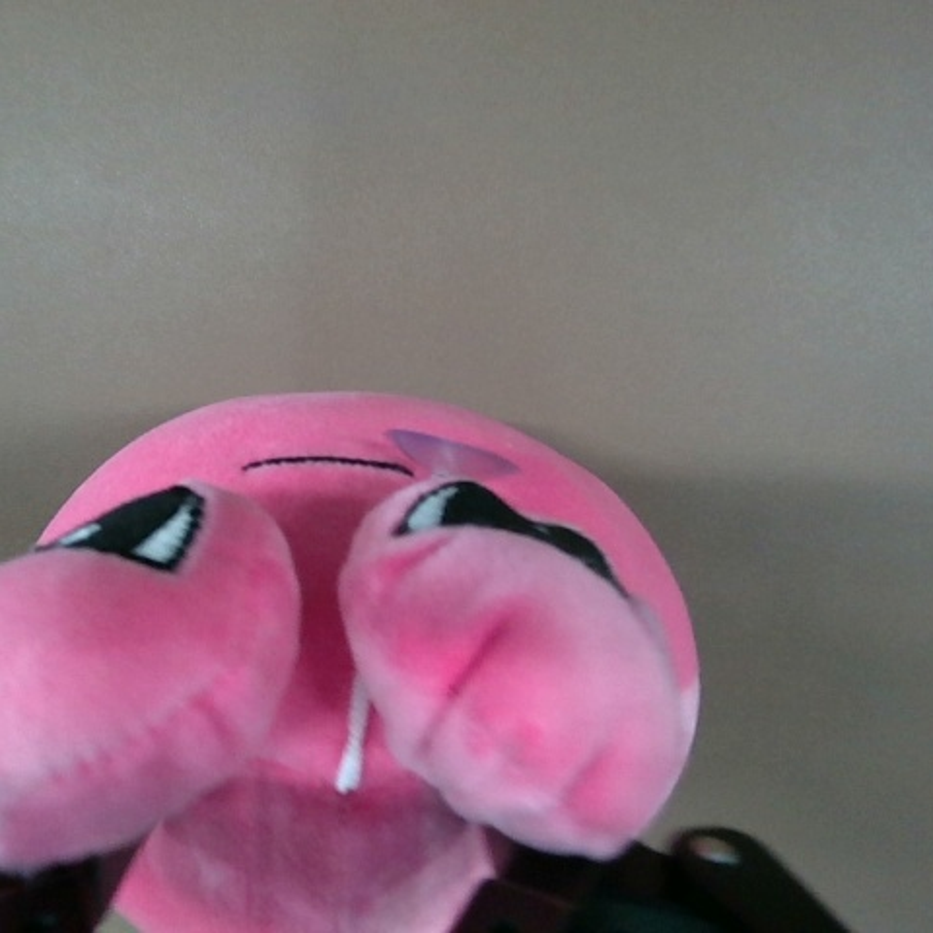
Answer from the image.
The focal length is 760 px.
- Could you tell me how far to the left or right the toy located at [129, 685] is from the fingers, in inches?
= left by 0.8
